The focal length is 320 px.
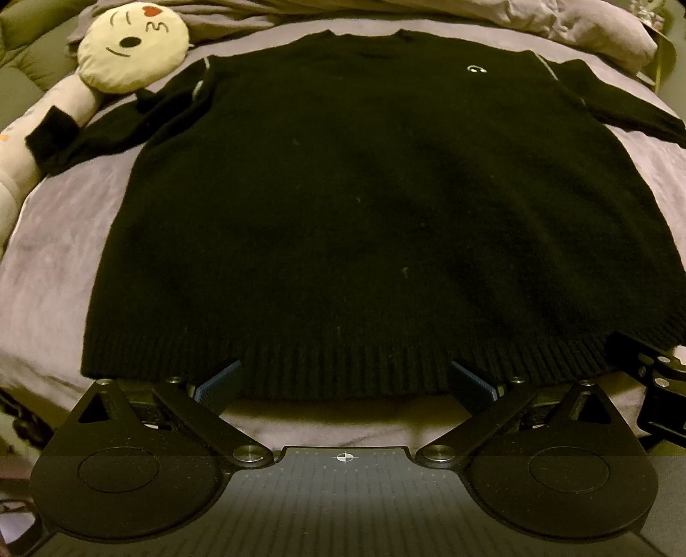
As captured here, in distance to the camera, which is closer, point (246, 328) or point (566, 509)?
point (566, 509)

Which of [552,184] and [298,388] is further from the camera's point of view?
[552,184]

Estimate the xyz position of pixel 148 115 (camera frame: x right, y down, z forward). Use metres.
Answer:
(-0.247, -0.211, 0.314)

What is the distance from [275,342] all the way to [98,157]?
0.405m

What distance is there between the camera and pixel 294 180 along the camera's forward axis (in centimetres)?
25.3

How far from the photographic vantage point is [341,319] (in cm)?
19.7

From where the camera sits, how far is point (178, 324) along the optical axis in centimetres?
19.7

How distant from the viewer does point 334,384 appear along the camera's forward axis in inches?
6.95

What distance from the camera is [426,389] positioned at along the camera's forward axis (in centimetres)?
17.1

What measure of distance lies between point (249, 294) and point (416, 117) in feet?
0.766

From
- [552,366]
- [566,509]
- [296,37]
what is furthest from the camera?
[296,37]

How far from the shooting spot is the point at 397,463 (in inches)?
2.37

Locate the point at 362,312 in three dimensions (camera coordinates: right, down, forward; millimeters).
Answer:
(12, 19, 198)

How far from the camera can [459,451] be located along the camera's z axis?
0.062 m

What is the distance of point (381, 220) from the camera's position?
0.229 m

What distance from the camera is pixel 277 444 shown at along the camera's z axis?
0.551 feet

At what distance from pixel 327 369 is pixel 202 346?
3.25 inches

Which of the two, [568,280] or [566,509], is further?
[568,280]

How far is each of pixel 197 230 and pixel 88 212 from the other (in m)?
0.194

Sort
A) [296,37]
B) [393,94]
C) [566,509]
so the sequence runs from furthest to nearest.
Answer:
[296,37] → [393,94] → [566,509]

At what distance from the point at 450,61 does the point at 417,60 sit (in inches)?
2.04

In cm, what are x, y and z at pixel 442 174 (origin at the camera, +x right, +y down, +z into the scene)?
(8.1, -8.8, 24.4)

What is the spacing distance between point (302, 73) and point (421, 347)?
37.8 cm
